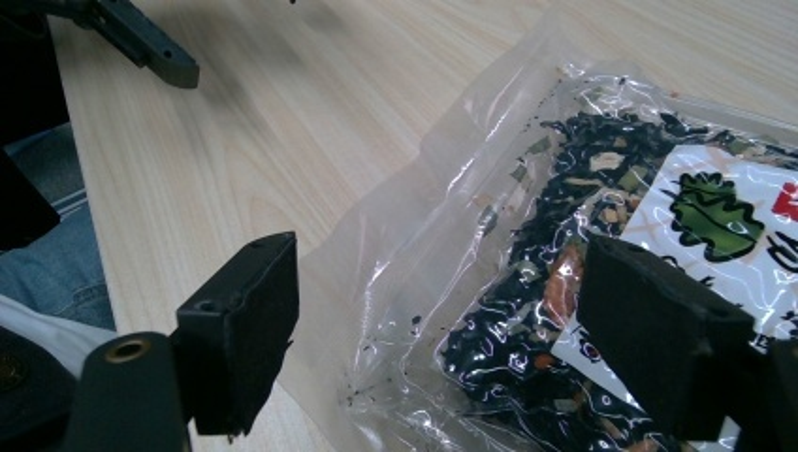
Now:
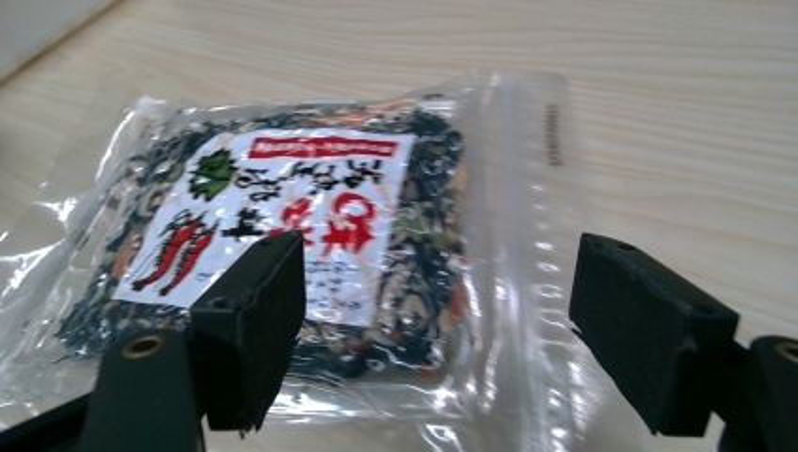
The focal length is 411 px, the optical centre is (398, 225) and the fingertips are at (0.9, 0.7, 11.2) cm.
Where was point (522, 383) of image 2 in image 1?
out of view
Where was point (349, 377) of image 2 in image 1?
out of view
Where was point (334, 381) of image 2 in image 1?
out of view
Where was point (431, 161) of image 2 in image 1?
out of view
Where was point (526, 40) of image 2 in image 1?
out of view
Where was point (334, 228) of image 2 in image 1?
out of view
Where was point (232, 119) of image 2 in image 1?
[721, 128]
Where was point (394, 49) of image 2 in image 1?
out of view
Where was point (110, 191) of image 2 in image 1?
[522, 161]
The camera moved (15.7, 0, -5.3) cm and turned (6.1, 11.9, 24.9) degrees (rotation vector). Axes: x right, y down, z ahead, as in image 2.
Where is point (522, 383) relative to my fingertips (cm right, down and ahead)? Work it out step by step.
Match in image 1: out of view, so can't triangulate
Depth ≈ 13.9 cm
Right of the camera = (x − centre x) × depth / focal length = (522 − 398) × 13.9 / 411 = 4.2 cm
Down from the camera = (y − centre y) × depth / focal length = (383 − 225) × 13.9 / 411 = 5.3 cm
From the fingertips = (right, down, depth) − fingertips = (4.2, 5.3, 13.9) − (0.9, 0.7, 11.2) = (3.3, 4.6, 2.7) cm
Between the fingers? no
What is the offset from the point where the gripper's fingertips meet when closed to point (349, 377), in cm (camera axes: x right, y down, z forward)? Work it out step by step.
Match in image 1: out of view, so can't triangulate
Depth ≈ 14.6 cm
Right of the camera = (x − centre x) × depth / focal length = (349 − 398) × 14.6 / 411 = -1.7 cm
Down from the camera = (y − centre y) × depth / focal length = (377 − 225) × 14.6 / 411 = 5.4 cm
From the fingertips = (right, down, depth) − fingertips = (-1.7, 5.4, 14.6) − (0.9, 0.7, 11.2) = (-2.6, 4.7, 3.4) cm
Between the fingers? no
